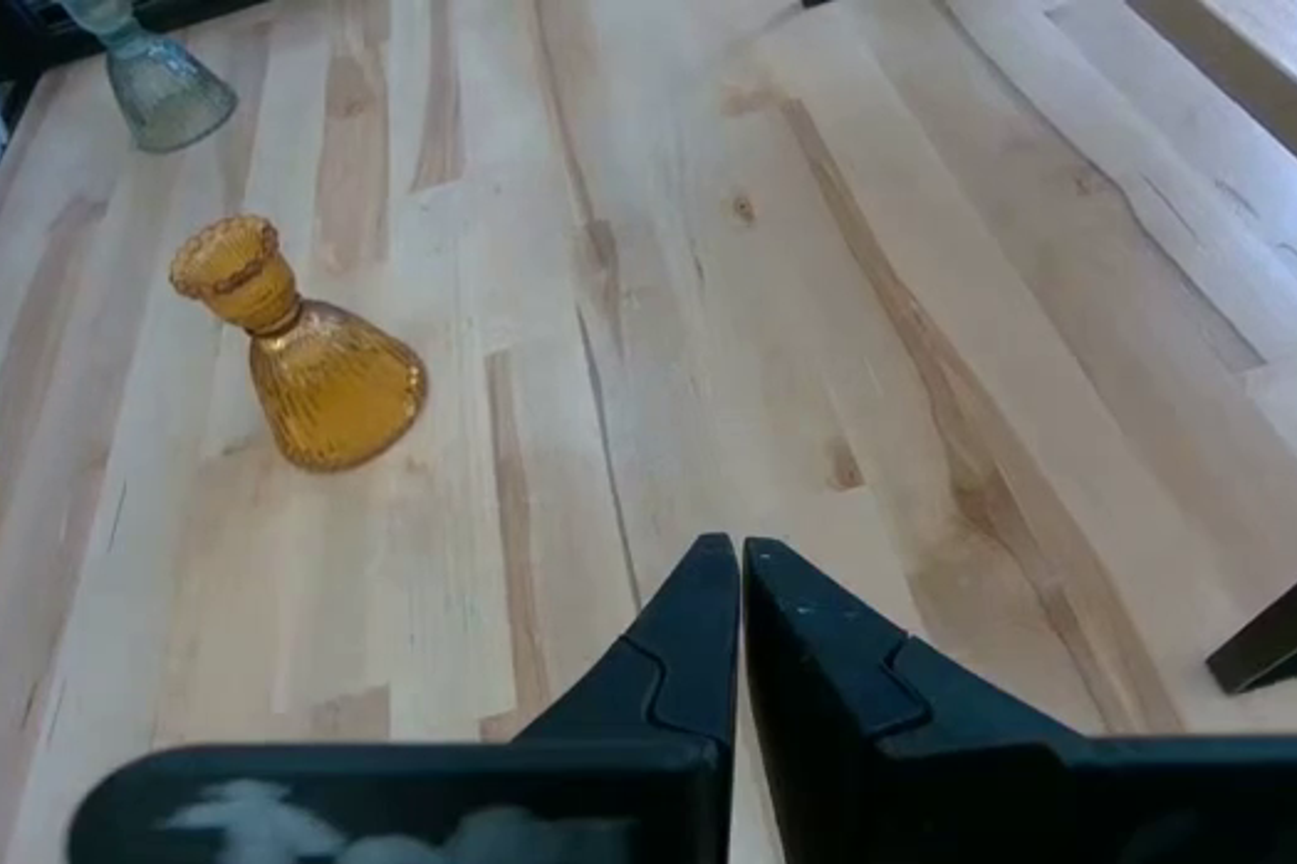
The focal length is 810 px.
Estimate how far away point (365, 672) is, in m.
0.28
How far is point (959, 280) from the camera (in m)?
0.32
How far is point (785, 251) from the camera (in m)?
0.35
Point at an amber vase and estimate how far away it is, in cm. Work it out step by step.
Position in the image: (337, 375)
Opposite edges: (229, 219), (380, 451)
Size in pixels = √((380 − 229)² + (451 − 219)²) = 277 px
Physical size ≈ 10.1 cm
Depth = focal length × physical size ÷ size in pixels = 810 × 10.1 ÷ 277 = 29.5 cm
